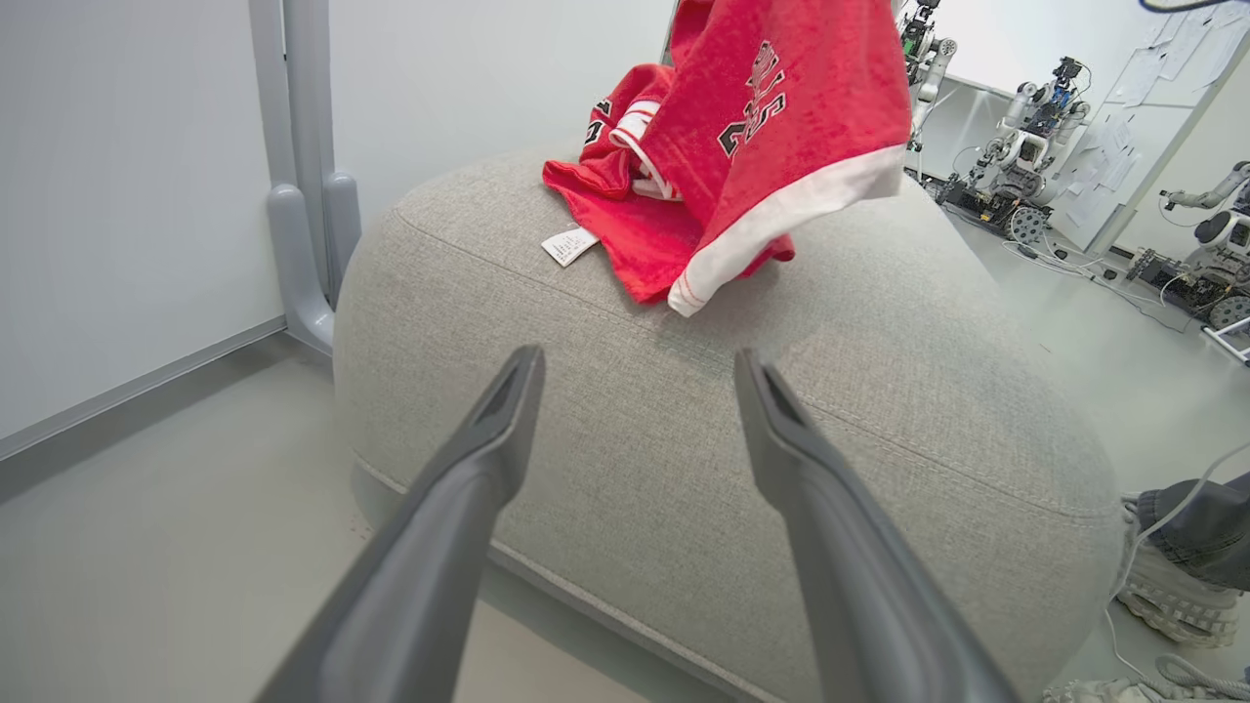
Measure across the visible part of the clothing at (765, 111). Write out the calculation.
Physical size: about 19.1 cm
Opposite edges: (580, 225), (894, 32)
Size in the image = sqrt((894 - 580)^2 + (225 - 32)^2) = 369 px
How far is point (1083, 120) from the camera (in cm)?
247.7
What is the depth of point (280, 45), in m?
0.44
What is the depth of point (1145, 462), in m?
1.04
